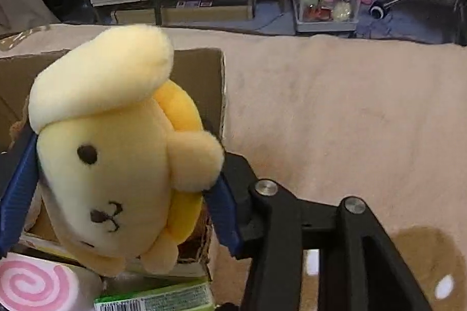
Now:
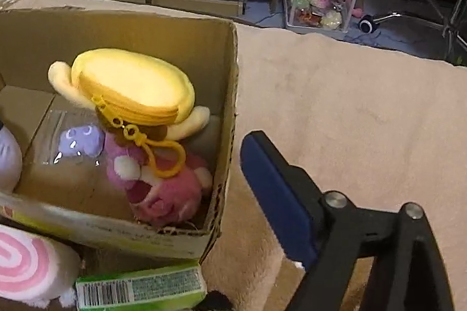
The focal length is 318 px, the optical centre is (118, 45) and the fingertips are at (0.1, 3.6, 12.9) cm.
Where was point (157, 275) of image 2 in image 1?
[167, 292]
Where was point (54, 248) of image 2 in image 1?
[74, 273]
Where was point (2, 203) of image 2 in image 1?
[24, 237]
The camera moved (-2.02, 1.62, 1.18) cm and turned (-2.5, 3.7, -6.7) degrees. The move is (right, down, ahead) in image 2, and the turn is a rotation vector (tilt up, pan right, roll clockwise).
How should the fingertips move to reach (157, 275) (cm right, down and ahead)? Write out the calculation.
In image 1: (167, 292)
Lens distortion: too large to triangulate
Depth ~ 15.1 cm
Right of the camera ~ 2.3 cm
Down from the camera ~ 13.6 cm
Offset = (right, down, depth) - fingertips = (2.3, 13.6, 15.1) - (0.1, 3.6, 12.9) = (2.2, 10.0, 2.2) cm
Between the fingers? no
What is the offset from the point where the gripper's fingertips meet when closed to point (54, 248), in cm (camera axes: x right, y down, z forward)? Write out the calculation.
In image 1: (74, 273)
Lens distortion: too large to triangulate
Depth ~ 17.3 cm
Right of the camera ~ -4.1 cm
Down from the camera ~ 13.2 cm
Offset = (right, down, depth) - fingertips = (-4.1, 13.2, 17.3) - (0.1, 3.6, 12.9) = (-4.2, 9.6, 4.4) cm
Between the fingers? no
